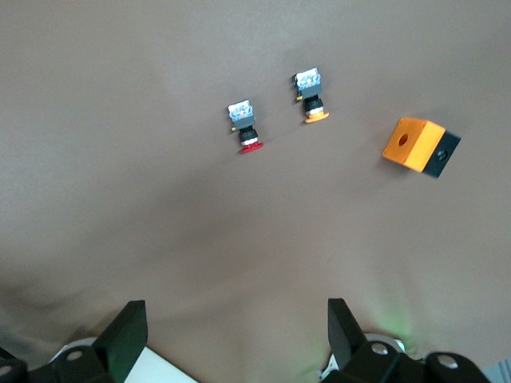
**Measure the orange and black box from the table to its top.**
7.5 cm

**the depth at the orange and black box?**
46.4 cm

